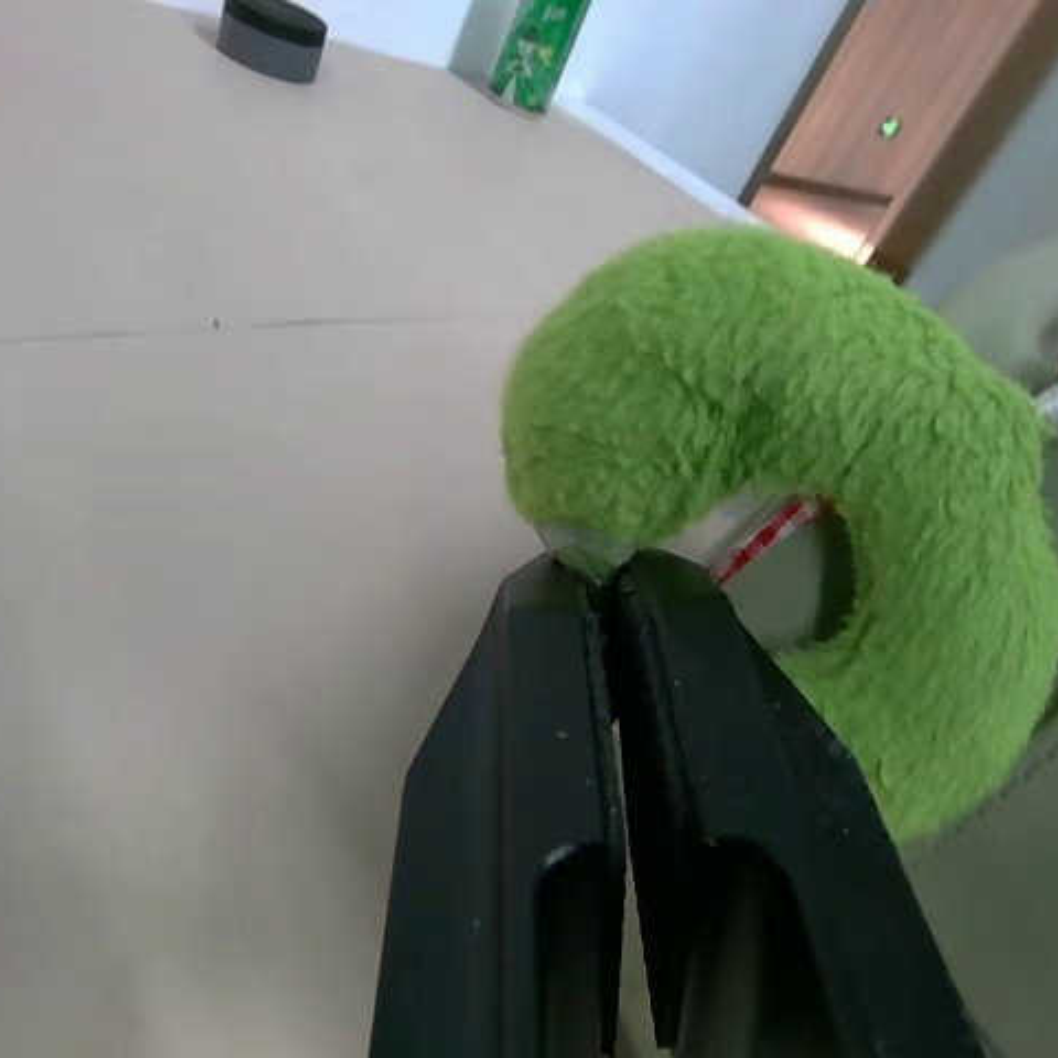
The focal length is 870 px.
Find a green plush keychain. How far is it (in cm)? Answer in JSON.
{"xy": [728, 362], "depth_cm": 8.2}
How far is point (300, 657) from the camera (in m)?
0.205
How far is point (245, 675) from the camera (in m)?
0.195
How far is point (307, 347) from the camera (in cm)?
31.2
